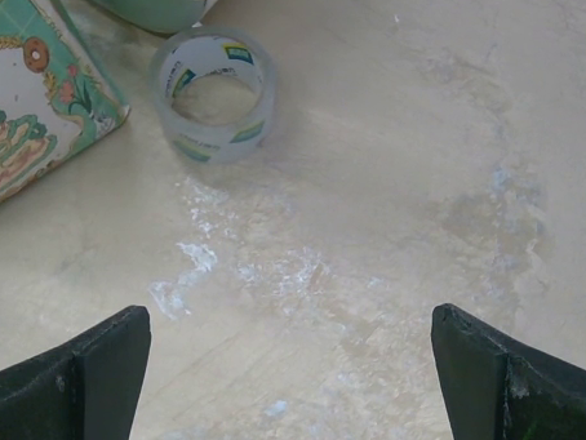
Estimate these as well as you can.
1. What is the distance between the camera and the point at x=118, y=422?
It's roughly 12.0 centimetres from the lens.
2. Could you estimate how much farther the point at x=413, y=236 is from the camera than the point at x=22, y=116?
8.2 centimetres farther.
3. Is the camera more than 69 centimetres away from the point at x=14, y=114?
No.
